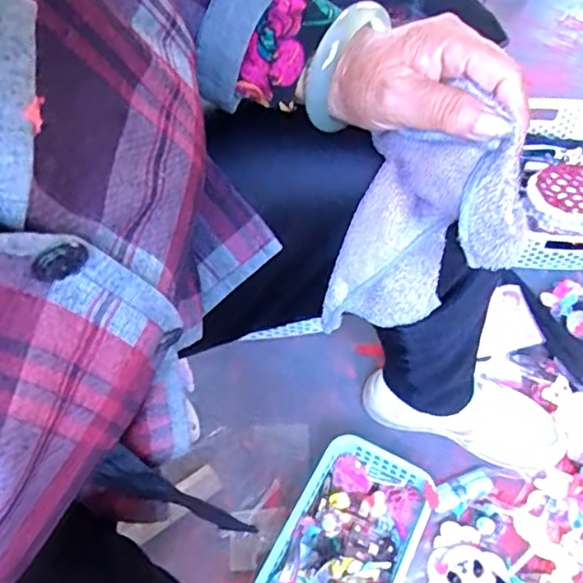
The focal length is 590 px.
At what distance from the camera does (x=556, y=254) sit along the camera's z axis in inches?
31.75

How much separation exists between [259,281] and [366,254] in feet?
0.32

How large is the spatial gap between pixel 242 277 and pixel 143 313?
0.17m

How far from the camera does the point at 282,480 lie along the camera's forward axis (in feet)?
2.34

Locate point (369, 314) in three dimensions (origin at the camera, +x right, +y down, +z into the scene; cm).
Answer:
(5.3, 1.5, 40.5)

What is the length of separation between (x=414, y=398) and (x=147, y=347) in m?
0.45

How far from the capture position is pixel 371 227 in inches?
13.87

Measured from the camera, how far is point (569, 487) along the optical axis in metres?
0.66

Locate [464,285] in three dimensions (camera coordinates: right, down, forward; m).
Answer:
(0.117, -0.004, 0.395)

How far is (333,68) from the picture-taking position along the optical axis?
320mm

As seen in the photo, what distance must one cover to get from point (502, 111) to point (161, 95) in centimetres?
15.6

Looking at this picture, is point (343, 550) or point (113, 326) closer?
point (113, 326)

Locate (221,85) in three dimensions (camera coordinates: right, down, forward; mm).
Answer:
(-43, -128, 368)

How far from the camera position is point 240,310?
0.45 metres

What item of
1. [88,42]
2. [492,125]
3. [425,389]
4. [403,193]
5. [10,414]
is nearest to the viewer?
[10,414]

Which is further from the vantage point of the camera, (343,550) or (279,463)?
(279,463)

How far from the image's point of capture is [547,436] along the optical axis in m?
0.69

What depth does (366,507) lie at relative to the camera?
67.1 cm

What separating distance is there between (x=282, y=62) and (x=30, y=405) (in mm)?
226

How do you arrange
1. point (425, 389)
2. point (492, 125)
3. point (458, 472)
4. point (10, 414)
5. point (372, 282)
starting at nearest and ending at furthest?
point (10, 414) < point (492, 125) < point (372, 282) < point (425, 389) < point (458, 472)

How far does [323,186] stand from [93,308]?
7.94 inches

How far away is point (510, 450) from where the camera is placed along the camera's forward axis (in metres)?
0.70

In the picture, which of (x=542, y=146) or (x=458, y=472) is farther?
(x=542, y=146)
